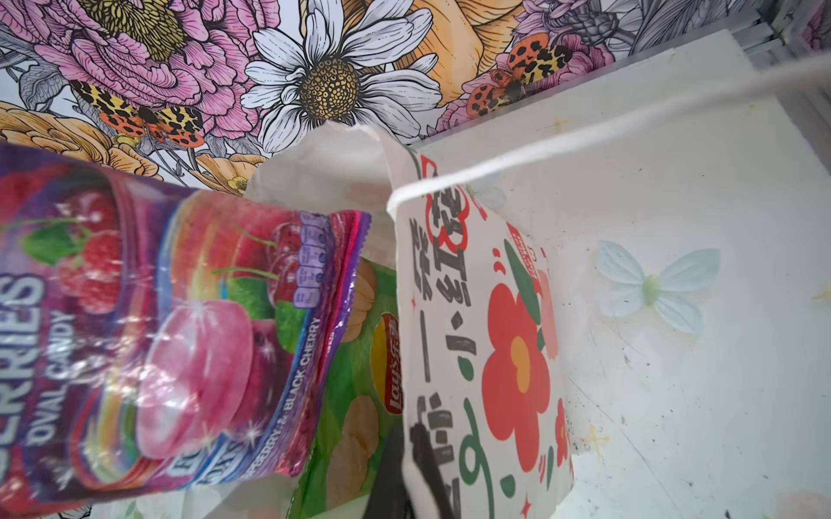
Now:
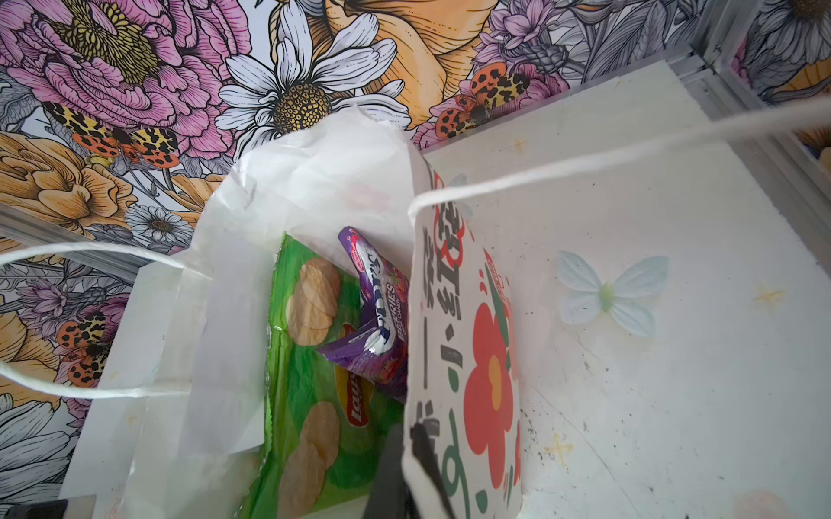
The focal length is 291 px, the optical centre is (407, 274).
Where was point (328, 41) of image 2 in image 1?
[360, 11]
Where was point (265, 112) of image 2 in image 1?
[292, 89]
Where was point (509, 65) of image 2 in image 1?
[552, 36]
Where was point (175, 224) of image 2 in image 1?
hidden
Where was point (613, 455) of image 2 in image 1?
[651, 449]
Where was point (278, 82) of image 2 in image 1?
[306, 58]
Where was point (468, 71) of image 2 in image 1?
[506, 43]
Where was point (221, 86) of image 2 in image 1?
[247, 62]
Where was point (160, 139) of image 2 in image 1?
[185, 118]
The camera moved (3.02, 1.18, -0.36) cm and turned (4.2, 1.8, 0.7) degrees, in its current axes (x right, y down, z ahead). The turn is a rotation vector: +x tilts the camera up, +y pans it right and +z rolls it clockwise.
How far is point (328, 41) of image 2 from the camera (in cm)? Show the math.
In image 1: (360, 11)
Lens distortion: small, but non-square pixels can throw off triangulation
Estimated depth ≈ 37.2 cm
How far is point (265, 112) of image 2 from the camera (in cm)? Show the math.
In image 1: (292, 89)
Lens distortion: small, but non-square pixels can throw off triangulation
Estimated depth ≈ 44.4 cm
